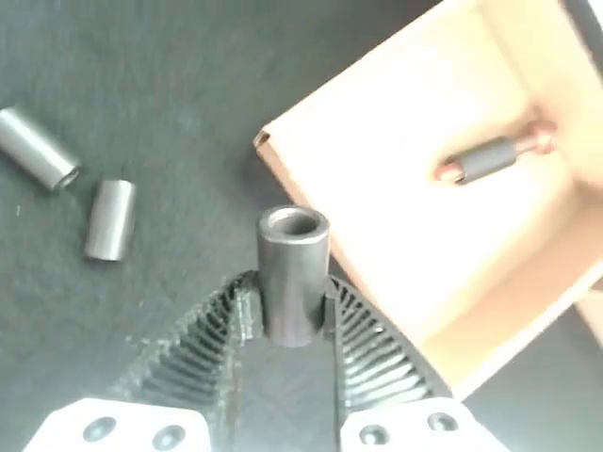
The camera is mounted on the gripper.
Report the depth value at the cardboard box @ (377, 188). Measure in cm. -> 22.2
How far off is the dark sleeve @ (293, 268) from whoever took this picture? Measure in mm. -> 110
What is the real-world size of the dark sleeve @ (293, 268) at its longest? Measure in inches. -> 1.6
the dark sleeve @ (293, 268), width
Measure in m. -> 0.019
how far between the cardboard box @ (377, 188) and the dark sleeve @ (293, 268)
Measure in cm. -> 12.3
